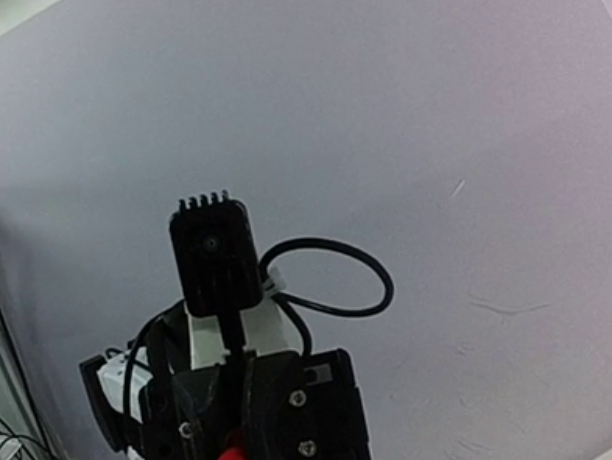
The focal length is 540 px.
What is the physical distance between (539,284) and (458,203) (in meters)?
0.164

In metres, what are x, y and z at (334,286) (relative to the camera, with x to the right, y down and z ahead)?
(0.037, 0.073, 0.705)

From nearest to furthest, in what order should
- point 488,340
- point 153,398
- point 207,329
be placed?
1. point 153,398
2. point 207,329
3. point 488,340

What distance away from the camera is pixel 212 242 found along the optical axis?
0.774 ft

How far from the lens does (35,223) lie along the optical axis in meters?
0.726

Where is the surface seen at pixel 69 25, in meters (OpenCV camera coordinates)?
(-0.358, -0.324, 0.738)

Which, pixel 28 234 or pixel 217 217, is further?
pixel 28 234

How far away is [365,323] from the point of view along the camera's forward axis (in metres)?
0.704

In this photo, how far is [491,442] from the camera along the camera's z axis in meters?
0.697

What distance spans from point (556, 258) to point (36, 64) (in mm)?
826

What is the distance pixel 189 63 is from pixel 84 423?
21.65 inches

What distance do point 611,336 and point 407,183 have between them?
38.6 centimetres

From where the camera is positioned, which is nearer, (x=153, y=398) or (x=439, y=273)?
(x=153, y=398)

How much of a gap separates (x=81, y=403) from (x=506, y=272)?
0.639 metres

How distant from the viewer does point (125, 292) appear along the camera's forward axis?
0.717 metres

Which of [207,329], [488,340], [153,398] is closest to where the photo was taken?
[153,398]

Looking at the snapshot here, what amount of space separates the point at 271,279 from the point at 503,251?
0.542m

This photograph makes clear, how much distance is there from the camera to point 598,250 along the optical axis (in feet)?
2.339

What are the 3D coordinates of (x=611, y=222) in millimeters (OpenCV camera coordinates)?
(455, -18, 716)

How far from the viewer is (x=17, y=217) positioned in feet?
2.385

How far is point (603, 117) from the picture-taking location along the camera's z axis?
723 mm

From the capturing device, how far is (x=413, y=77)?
2.361ft
